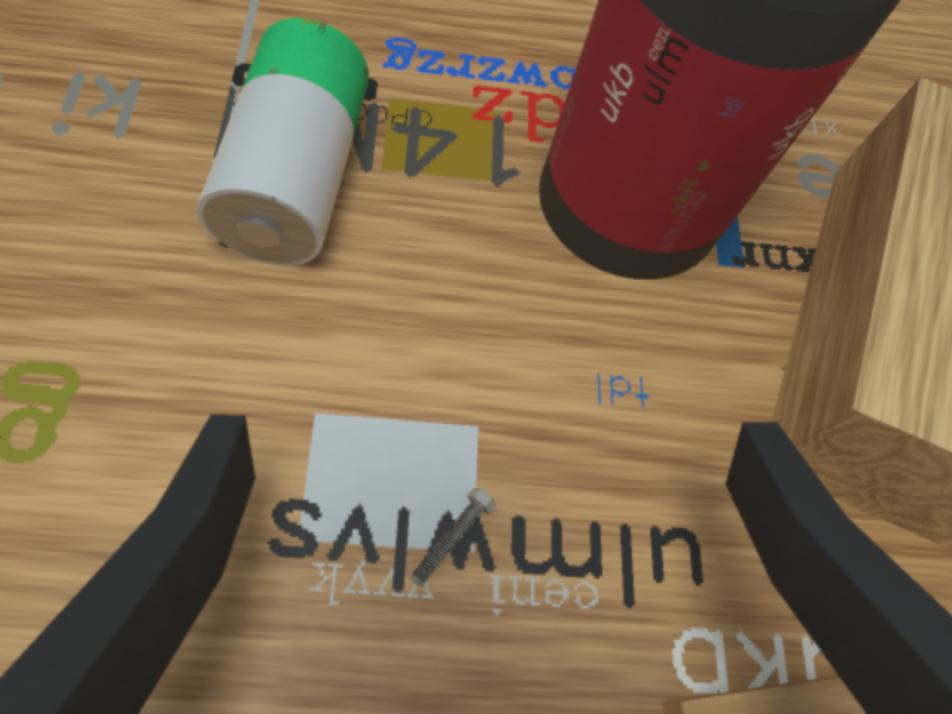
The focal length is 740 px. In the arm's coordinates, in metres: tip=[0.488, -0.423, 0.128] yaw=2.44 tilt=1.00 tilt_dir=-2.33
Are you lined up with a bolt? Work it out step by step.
Bolt: pixel (454, 533)
Going straight down, the gripper lands at: (472, 491)
Error right in the picture ≈ -0.005 m
Error up in the picture ≈ -0.011 m
Picture right, in the arm's axes = (cos(yaw), sin(yaw)) = (cos(2.44), sin(2.44)) = (-0.764, 0.645)
Picture up, in the arm's axes = (-sin(yaw), cos(yaw)) = (-0.645, -0.764)
Move = error right × picture right + error up × picture up = -0.005 × (-0.764, 0.645) + (-0.011) × (-0.645, -0.764) = (0.011, 0.005) m
Target = tip + move = (0.488, -0.423) + (0.011, 0.005) = (0.499, -0.418) m
Length of the move = √(0.011² + 0.005²) = 0.012 m
Lined up (within 0.02 m)? 0.012 < 0.02, so yes
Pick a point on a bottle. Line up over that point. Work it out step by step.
Bottle: pixel (687, 119)
Going straight down, the gripper lands at: (472, 491)
Error right in the picture ≈ 0.039 m
Error up in the picture ≈ 0.068 m
Picture right, in the arm's axes = (cos(yaw), sin(yaw)) = (cos(2.44), sin(2.44)) = (-0.764, 0.645)
Picture up, in the arm's axes = (-sin(yaw), cos(yaw)) = (-0.645, -0.764)
Move = error right × picture right + error up × picture up = 0.039 × (-0.764, 0.645) + 0.068 × (-0.645, -0.764) = (-0.074, -0.027) m
Target = tip + move = (0.488, -0.423) + (-0.074, -0.027) = (0.414, -0.450) m
Length of the move = √((-0.074)² + (-0.027)²) = 0.079 m
Lined up before the move (within 0.02 m)? 0.079 ≥ 0.02, so no
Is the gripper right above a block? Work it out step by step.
Block: pixel (943, 322)
Going straight down, the gripper lands at: (472, 491)
Error right in the picture ≈ 0.106 m
Error up in the picture ≈ 0.034 m
Picture right, in the arm's axes = (cos(yaw), sin(yaw)) = (cos(2.44), sin(2.44)) = (-0.764, 0.645)
Picture up, in the arm's axes = (-sin(yaw), cos(yaw)) = (-0.645, -0.764)
Move = error right × picture right + error up × picture up = 0.106 × (-0.764, 0.645) + 0.034 × (-0.645, -0.764) = (-0.103, 0.042) m
Target = tip + move = (0.488, -0.423) + (-0.103, 0.042) = (0.385, -0.381) m
Length of the move = √((-0.103)² + 0.042²) = 0.111 m
Lined up (within 0.02 m)? 0.111 ≥ 0.02, so no
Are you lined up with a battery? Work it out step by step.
Battery: pixel (286, 145)
Going straight down, the gripper lands at: (472, 491)
Error right in the picture ≈ -0.051 m
Error up in the picture ≈ 0.079 m
Picture right, in the arm's axes = (cos(yaw), sin(yaw)) = (cos(2.44), sin(2.44)) = (-0.764, 0.645)
Picture up, in the arm's axes = (-sin(yaw), cos(yaw)) = (-0.645, -0.764)
Move = error right × picture right + error up × picture up = -0.051 × (-0.764, 0.645) + 0.079 × (-0.645, -0.764) = (-0.012, -0.093) m
Target = tip + move = (0.488, -0.423) + (-0.012, -0.093) = (0.476, -0.516) m
Length of the move = √((-0.012)² + (-0.093)²) = 0.094 m
Lined up (within 0.02 m)? 0.094 ≥ 0.02, so no
